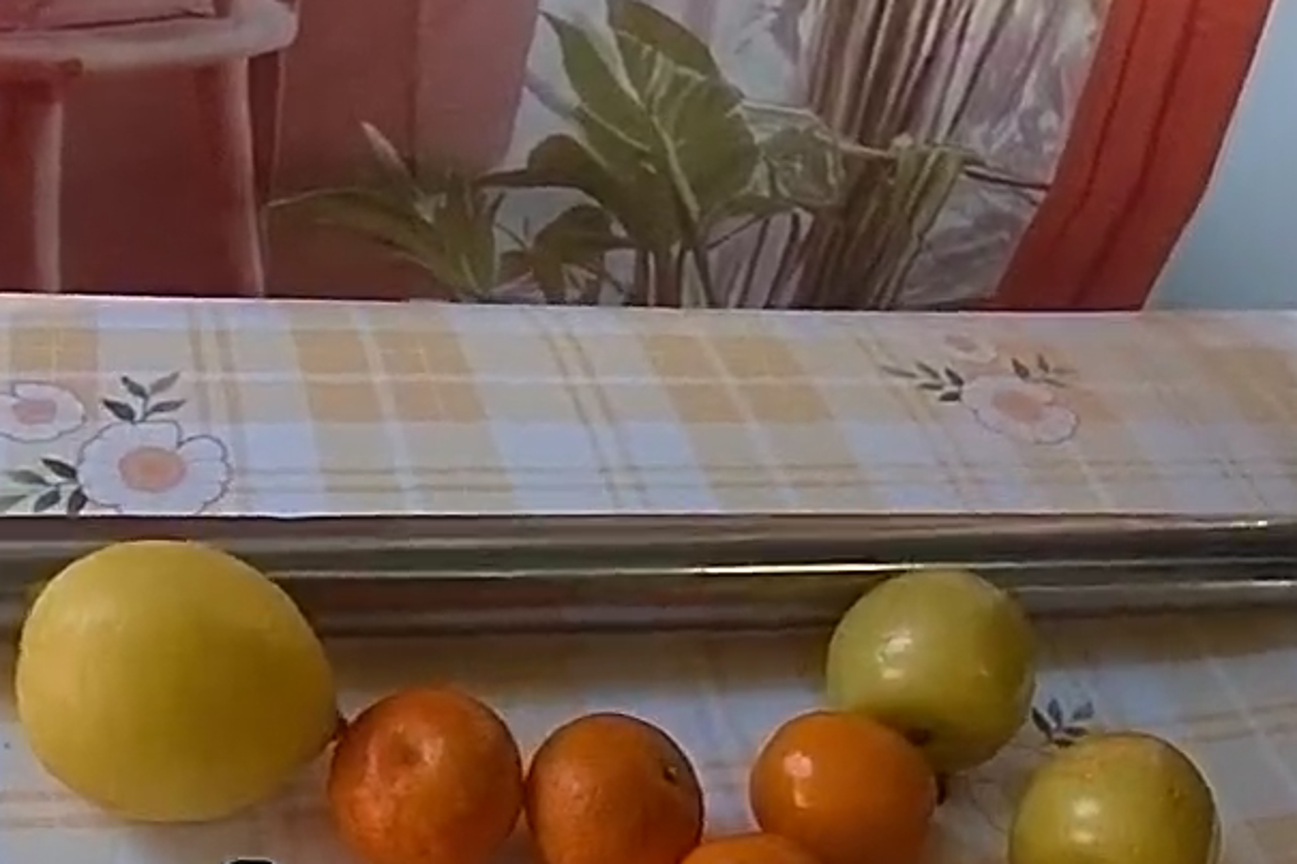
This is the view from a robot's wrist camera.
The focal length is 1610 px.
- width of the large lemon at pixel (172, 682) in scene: 6.1 centimeters
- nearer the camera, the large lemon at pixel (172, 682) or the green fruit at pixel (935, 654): the large lemon
